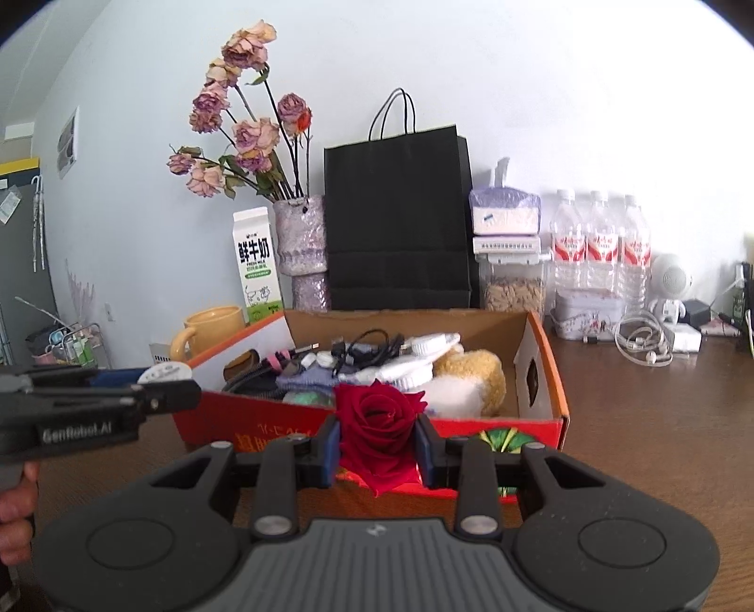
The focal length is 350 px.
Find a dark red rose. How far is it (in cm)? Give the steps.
Position in the image: (378, 417)
Endpoints: (379, 382), (388, 490)
Apparent size = sqrt((388 - 379)**2 + (490 - 382)**2) = 108 px
Physical size ~ 4.5 cm
Depth = focal length * physical size / apparent size = 350 * 4.5 / 108 = 14.6 cm
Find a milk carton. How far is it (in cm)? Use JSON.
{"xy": [252, 237], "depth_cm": 60.8}
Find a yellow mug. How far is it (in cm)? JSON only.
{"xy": [208, 328], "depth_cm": 45.6}
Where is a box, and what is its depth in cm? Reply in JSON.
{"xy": [241, 423], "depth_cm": 25.1}
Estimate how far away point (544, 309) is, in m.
0.511
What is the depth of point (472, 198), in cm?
46.1
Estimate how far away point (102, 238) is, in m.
1.161
